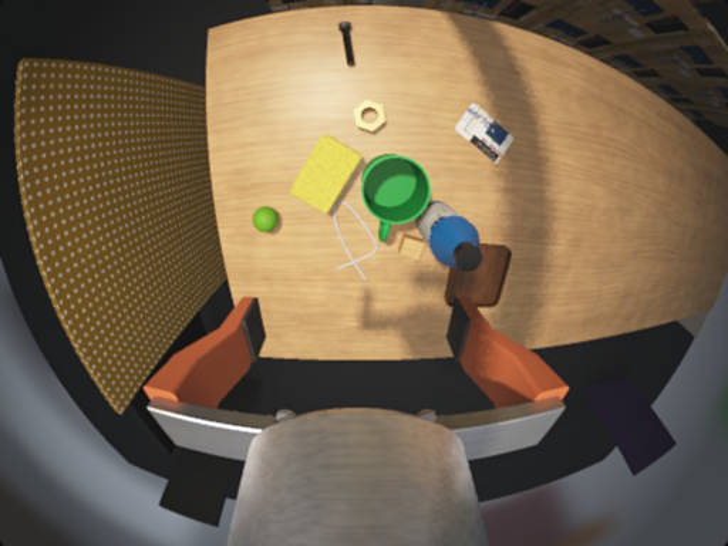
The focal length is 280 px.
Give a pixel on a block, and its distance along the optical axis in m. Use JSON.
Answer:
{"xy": [411, 246], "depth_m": 0.414}

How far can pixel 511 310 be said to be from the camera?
0.493 metres

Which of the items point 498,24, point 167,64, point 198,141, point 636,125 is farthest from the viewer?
point 167,64

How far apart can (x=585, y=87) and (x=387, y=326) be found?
0.578 metres

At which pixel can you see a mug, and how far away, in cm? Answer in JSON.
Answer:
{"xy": [394, 191], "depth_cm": 39.6}

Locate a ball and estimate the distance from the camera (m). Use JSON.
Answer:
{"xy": [265, 219], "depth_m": 0.379}

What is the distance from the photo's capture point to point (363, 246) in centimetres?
43.8

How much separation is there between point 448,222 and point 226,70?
392 millimetres

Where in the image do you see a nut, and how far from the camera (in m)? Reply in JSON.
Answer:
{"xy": [373, 107], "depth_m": 0.329}

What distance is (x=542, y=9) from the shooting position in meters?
0.381

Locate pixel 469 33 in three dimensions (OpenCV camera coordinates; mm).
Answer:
(157, -355, 288)

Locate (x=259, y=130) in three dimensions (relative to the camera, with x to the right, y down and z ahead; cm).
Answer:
(-15.4, -21.0, 35.7)

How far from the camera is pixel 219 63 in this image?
30.4 cm

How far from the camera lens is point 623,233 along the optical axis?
1.372 ft

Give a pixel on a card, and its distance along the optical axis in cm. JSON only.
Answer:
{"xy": [484, 132], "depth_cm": 35.7}

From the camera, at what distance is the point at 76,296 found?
0.288 metres

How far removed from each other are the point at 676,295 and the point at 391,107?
40.07 inches

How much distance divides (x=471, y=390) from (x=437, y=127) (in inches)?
73.15

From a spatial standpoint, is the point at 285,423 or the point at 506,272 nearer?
the point at 285,423

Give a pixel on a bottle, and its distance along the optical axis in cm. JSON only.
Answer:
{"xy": [450, 236], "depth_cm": 29.9}

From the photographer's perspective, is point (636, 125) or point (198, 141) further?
point (198, 141)

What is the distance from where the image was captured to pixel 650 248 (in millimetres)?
429

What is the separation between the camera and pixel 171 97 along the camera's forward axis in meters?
0.484
